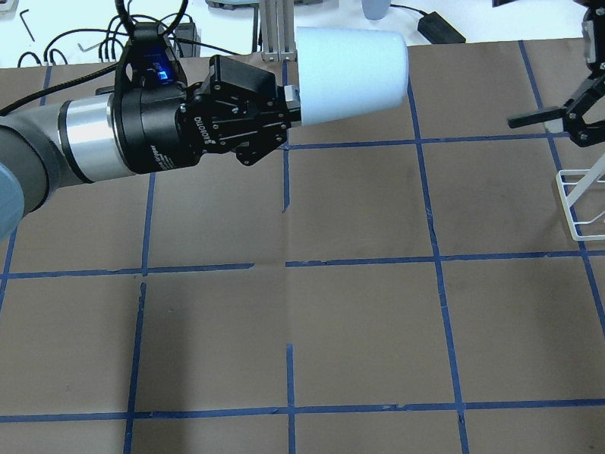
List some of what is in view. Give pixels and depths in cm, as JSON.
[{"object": "black power adapter", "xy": [436, 29], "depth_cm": 115.4}, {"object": "aluminium frame post", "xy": [278, 29], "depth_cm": 99.6}, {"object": "blue cup on desk", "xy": [372, 9], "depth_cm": 118.7}]
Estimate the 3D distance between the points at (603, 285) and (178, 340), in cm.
67.7
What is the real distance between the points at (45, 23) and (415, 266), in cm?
105.5
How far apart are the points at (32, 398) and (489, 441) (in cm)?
67.9
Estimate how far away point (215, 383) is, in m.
0.806
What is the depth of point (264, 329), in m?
0.839
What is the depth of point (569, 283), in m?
0.843
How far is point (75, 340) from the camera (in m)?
0.850
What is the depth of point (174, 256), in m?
0.905
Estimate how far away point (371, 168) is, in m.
0.951
